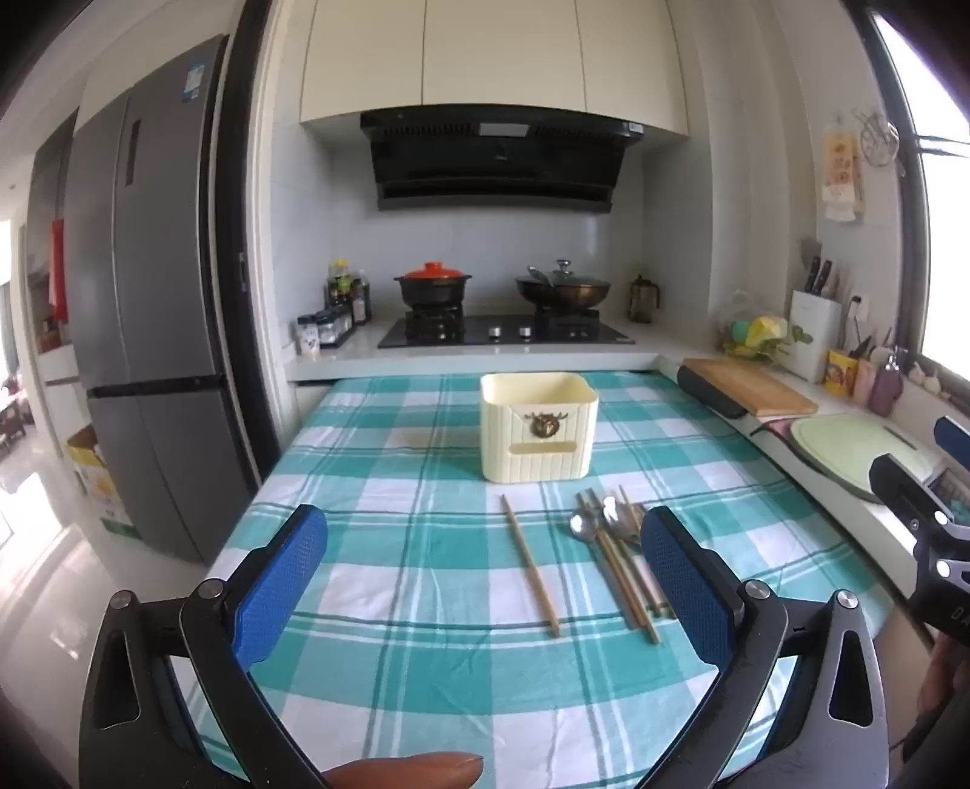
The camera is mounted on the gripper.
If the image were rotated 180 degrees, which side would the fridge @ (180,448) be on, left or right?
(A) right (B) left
A
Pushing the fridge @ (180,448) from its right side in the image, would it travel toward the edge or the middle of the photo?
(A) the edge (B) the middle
A
